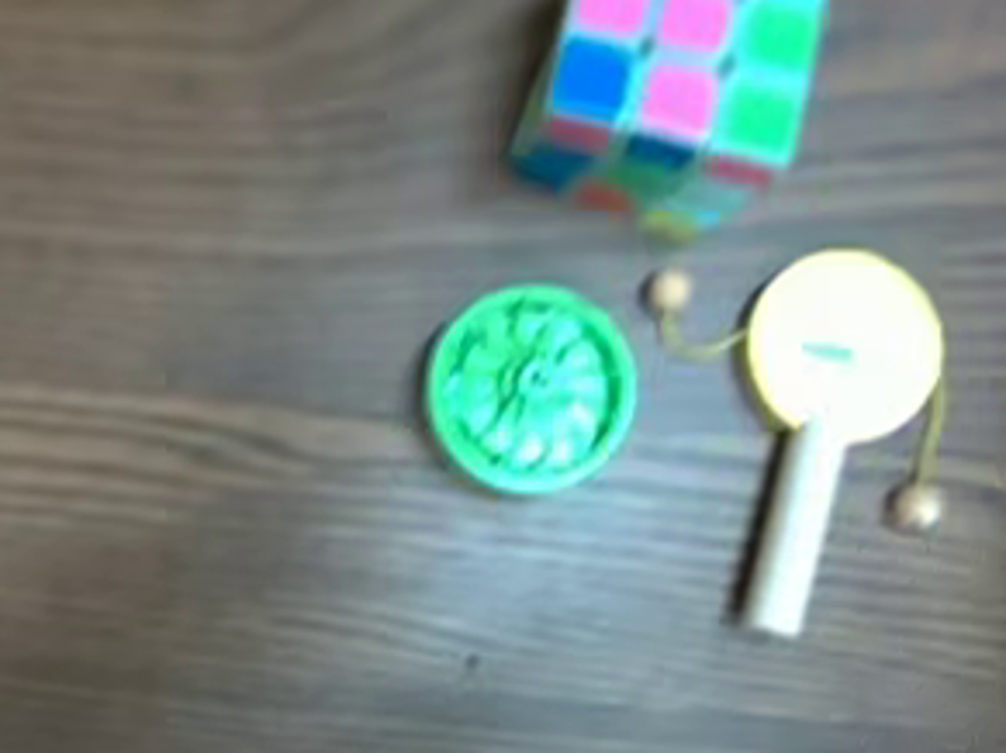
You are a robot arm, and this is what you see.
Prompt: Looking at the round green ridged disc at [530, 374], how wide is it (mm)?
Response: Approximately 51 mm.

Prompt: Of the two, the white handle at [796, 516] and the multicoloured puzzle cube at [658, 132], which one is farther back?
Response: The white handle.

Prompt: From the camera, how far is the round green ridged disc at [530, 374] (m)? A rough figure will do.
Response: Approximately 0.28 m.

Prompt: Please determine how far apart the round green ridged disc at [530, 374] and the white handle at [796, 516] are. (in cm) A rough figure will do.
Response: Approximately 8 cm.

